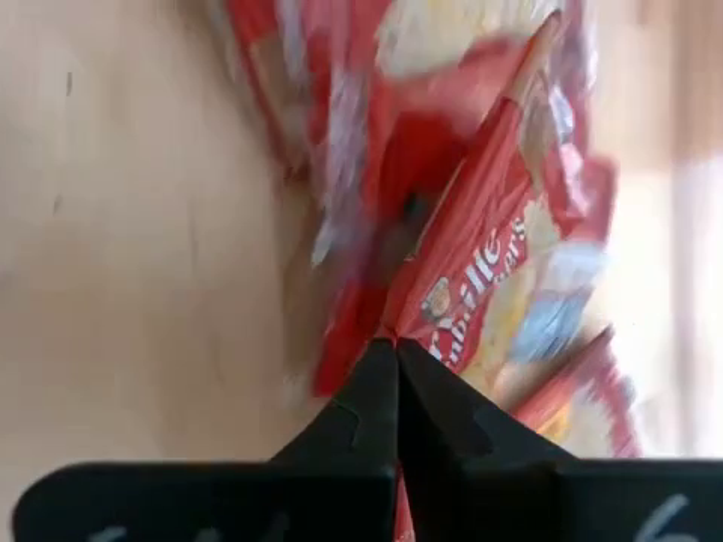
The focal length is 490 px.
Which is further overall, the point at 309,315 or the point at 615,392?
the point at 615,392

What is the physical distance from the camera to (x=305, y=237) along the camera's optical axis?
177 mm

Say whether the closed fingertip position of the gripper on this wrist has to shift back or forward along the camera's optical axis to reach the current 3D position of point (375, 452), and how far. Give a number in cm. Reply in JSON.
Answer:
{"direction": "back", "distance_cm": 4.9}

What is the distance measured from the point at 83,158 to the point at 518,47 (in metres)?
0.182

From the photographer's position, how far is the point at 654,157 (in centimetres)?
31.6

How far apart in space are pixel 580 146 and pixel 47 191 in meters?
0.235

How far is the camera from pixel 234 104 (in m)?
0.162

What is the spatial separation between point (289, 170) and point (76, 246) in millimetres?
72

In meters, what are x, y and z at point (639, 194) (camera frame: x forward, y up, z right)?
(0.306, 0.047, 0.173)

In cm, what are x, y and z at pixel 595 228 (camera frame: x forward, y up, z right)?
(26.1, 2.3, 12.5)

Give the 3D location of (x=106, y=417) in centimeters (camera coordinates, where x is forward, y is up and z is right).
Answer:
(14.2, -4.3, -7.5)

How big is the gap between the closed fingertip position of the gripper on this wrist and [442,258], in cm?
5.6

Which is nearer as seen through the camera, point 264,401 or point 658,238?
point 264,401

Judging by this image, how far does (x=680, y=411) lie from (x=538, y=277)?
0.710 ft

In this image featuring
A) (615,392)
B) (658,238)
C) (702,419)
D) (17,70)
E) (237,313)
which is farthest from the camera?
(702,419)

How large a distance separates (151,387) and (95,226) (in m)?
0.051

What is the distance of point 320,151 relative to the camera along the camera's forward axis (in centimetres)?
17.0

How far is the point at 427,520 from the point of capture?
7.8 centimetres

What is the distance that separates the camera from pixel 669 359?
338 millimetres

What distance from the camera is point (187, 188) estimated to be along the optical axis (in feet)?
0.504

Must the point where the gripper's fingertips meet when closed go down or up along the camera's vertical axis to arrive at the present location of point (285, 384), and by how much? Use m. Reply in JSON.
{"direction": "down", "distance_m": 0.021}

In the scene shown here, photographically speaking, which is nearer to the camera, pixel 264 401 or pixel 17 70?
pixel 17 70

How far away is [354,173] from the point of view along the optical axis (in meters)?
0.176

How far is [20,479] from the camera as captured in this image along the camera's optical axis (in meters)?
0.129

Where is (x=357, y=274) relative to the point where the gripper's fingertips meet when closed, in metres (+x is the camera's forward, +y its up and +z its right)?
(0.071, 0.018, -0.010)

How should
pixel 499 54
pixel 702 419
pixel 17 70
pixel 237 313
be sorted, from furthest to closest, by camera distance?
1. pixel 702 419
2. pixel 499 54
3. pixel 237 313
4. pixel 17 70

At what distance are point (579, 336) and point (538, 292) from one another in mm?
56
